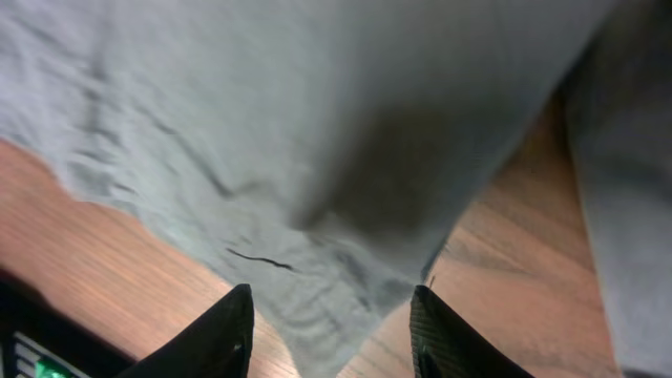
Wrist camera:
Seen from the camera, the spot at pixel 143,216 lies at a depth of 17.1 cm.
The spot at pixel 568,149 sits 10.6 cm from the camera.
The straight-line distance between the spot at pixel 500,28 and the spot at pixel 568,149 is 4.3 cm.
Along the camera's viewing axis, the spot at pixel 500,28 is 9.9 cm out.
